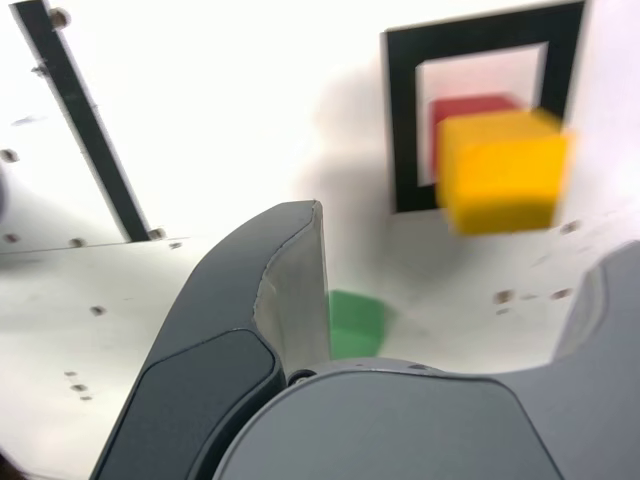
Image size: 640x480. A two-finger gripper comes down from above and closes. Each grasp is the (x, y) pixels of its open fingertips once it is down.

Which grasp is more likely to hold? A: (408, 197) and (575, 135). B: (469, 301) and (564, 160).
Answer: A

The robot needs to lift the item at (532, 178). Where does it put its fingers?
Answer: [[425, 216], [560, 90]]

